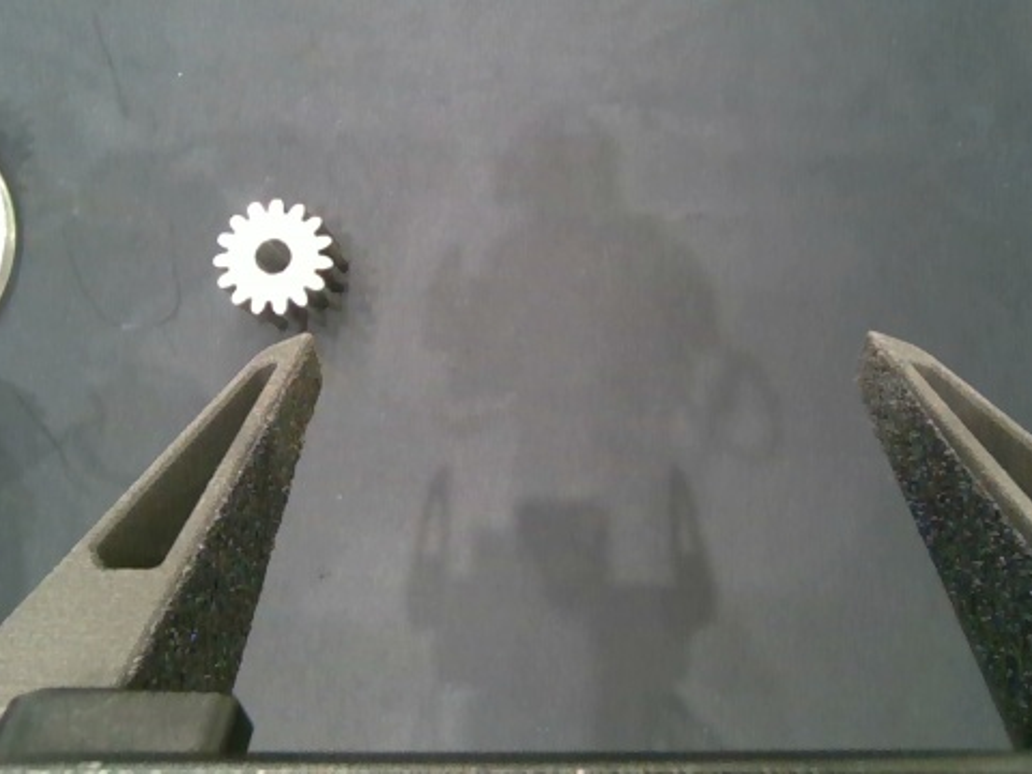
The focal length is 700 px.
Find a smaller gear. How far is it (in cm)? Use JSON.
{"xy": [282, 271], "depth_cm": 29.3}
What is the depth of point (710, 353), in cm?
31.8
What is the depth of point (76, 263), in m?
0.324
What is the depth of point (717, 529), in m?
0.306
